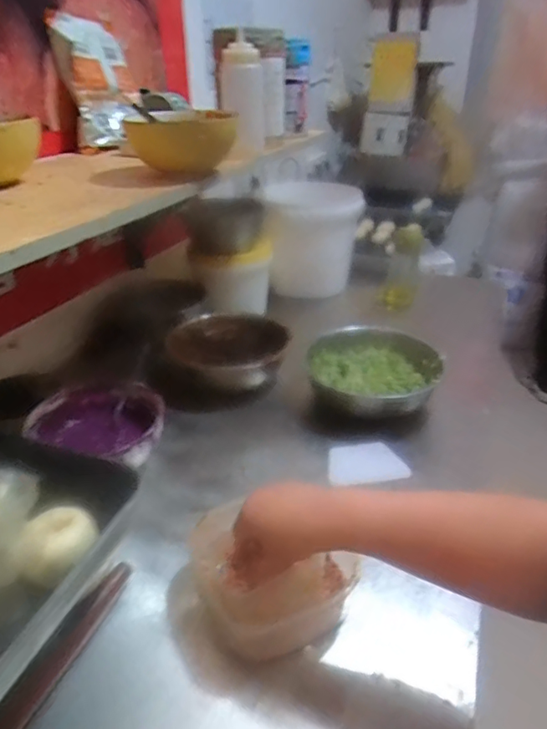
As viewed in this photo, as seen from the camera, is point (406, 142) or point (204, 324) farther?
point (406, 142)

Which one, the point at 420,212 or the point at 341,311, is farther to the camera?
the point at 420,212

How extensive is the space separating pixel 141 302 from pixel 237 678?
779mm

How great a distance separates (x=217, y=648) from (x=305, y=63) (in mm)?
1030

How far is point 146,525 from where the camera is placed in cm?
62.8

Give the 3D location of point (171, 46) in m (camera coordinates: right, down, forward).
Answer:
(-0.243, -0.754, 1.184)

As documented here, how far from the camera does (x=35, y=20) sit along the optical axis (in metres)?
0.807

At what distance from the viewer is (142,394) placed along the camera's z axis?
767mm

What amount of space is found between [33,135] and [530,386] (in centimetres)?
260.0

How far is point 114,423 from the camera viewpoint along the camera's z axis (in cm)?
74.3

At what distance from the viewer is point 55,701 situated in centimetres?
43.5

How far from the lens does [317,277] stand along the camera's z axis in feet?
4.277

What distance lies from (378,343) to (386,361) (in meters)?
0.040

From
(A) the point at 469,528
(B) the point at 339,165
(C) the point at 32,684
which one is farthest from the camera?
(B) the point at 339,165

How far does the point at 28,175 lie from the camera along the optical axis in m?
0.719

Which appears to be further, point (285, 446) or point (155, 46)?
point (155, 46)

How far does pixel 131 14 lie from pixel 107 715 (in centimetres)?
115.2

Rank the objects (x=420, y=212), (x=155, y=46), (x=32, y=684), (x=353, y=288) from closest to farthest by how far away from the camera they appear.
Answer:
(x=32, y=684), (x=155, y=46), (x=353, y=288), (x=420, y=212)

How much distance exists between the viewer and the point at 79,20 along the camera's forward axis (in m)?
0.873

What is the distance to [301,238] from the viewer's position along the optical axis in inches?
49.80

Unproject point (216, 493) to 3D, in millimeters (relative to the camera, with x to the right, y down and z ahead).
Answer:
(-78, 175, 678)

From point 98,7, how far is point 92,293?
529mm

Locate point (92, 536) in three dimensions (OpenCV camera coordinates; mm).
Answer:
(-158, 150, 436)
